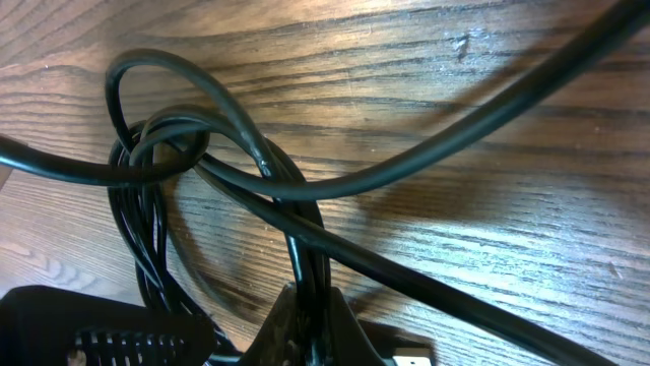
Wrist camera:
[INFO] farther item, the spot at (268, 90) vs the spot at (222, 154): the spot at (222, 154)
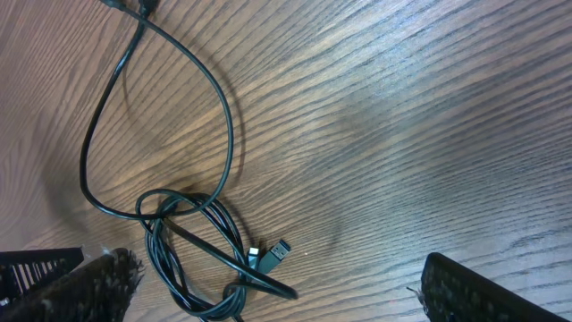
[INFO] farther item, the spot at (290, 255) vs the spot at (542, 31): the spot at (290, 255)
